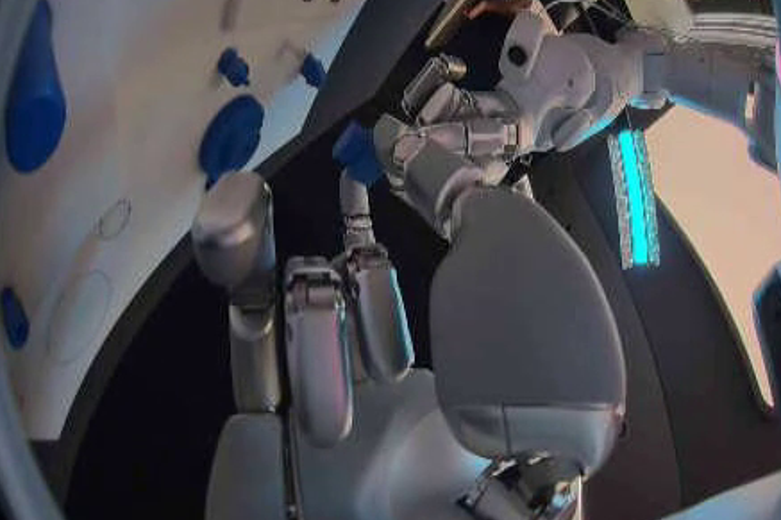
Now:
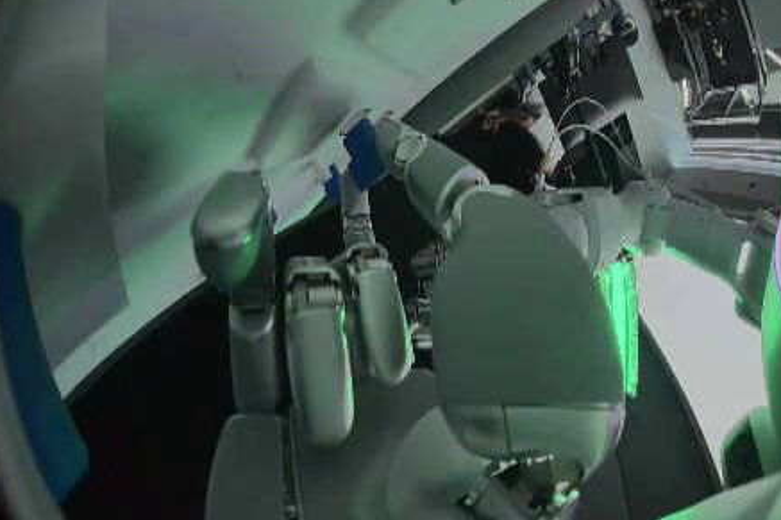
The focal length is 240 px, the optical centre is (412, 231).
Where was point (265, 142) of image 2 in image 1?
[235, 5]
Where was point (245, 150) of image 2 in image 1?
[219, 19]
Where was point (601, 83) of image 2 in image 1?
out of view
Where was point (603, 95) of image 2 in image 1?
out of view
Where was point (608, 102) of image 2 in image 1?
out of view
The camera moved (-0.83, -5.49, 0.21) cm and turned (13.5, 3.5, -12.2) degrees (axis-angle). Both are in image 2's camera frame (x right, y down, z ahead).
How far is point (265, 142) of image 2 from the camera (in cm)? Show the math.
Match in image 1: (235, 5)
Lens distortion: too large to triangulate
Depth ≈ 9.4 cm
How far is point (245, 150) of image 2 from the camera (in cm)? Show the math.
Match in image 1: (219, 19)
Lens distortion: too large to triangulate
Depth ≈ 9.1 cm
